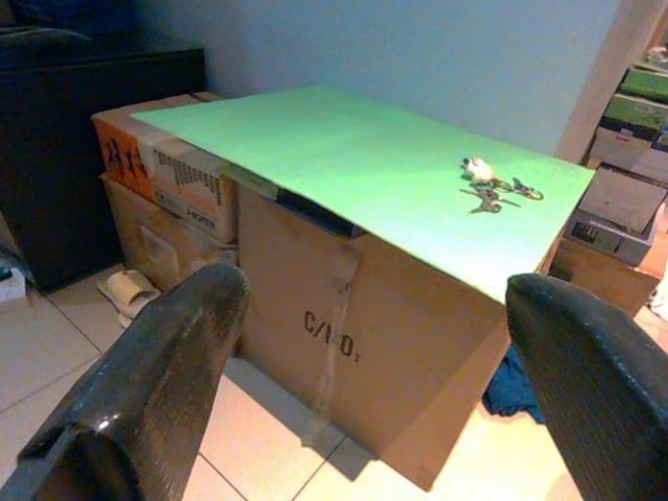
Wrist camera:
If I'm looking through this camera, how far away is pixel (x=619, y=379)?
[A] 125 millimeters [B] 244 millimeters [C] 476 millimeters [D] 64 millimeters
D
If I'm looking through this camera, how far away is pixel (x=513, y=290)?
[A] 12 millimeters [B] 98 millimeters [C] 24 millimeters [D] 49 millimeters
B
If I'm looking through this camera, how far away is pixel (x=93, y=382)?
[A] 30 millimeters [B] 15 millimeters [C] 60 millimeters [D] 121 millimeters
C
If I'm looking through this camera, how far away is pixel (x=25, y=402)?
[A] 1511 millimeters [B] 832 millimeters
B
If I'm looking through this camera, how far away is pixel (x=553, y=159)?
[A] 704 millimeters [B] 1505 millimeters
A
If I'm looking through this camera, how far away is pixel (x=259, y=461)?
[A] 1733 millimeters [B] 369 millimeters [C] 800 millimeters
C
